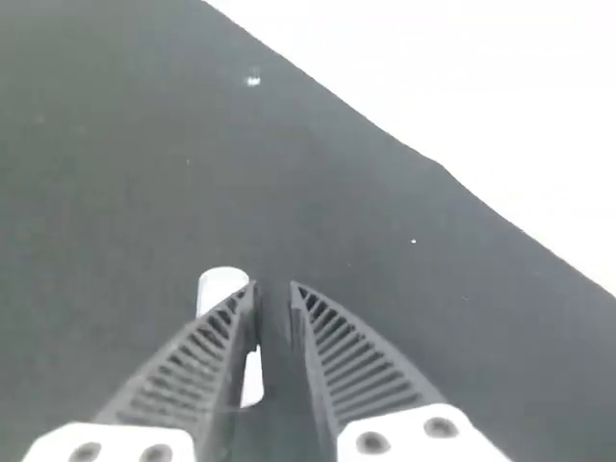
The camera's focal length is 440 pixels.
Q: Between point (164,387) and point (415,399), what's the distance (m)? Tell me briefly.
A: approx 0.051 metres
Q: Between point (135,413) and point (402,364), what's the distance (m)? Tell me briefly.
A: approx 0.055 metres
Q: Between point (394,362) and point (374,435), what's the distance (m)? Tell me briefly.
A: approx 0.021 metres
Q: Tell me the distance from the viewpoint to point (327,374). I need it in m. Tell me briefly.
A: It's roughly 0.095 metres from the lens.
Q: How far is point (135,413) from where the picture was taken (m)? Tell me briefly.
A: The camera is 0.083 metres from point (135,413).
